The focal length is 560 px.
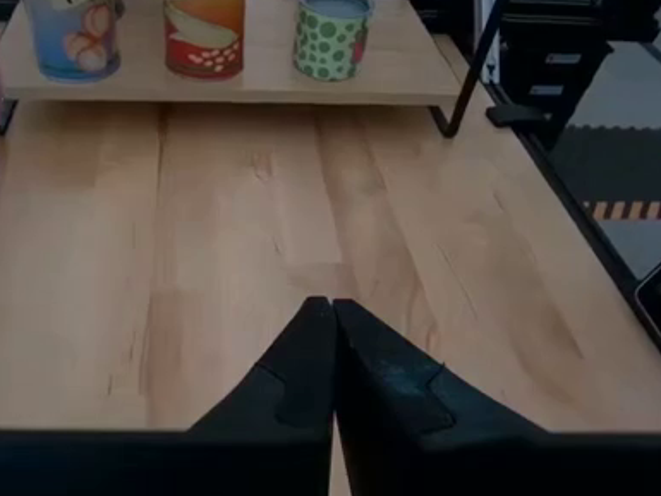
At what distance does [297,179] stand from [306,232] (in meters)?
0.062

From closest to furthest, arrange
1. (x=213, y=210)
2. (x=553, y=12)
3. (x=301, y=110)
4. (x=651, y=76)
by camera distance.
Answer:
(x=213, y=210) → (x=301, y=110) → (x=553, y=12) → (x=651, y=76)

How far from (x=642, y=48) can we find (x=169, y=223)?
326.9cm

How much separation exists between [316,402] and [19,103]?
1.709 ft

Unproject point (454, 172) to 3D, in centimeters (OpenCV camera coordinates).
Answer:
(10.9, -6.8, 50.3)

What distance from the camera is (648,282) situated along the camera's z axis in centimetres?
40.3

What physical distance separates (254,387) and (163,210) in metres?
0.370

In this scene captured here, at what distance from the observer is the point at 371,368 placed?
7.7 cm

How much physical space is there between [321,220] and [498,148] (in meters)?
0.209

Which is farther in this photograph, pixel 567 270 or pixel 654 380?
pixel 567 270

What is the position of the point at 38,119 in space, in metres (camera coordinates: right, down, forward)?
(-0.258, -0.114, 0.468)

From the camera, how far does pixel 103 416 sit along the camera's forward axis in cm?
30.3

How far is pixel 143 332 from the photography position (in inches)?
13.50

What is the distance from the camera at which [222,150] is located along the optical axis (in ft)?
1.560

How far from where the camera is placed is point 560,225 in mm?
475

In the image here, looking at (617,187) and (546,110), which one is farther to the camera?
(617,187)

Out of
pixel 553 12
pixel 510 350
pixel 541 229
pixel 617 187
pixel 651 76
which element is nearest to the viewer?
pixel 510 350

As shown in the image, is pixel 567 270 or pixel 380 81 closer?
pixel 567 270

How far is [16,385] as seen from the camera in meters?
0.306

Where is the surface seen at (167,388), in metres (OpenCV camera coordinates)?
(-0.096, 0.082, 0.321)

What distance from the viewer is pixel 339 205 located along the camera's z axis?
45.1 cm

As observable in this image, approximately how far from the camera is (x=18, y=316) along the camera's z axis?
1.102 feet

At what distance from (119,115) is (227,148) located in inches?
4.23
